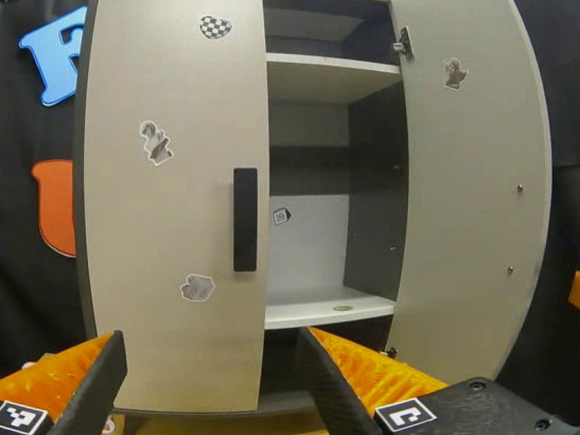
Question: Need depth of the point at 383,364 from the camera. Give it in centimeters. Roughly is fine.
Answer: Around 12 centimeters.

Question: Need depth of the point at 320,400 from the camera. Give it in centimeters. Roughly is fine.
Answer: Around 12 centimeters.

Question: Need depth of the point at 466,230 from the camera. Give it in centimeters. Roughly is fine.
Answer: Around 40 centimeters.

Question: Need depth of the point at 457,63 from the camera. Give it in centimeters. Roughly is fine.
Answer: Around 36 centimeters.

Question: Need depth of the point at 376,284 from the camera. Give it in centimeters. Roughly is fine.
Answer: Around 67 centimeters.

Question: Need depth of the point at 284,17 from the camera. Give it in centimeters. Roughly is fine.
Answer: Around 55 centimeters.

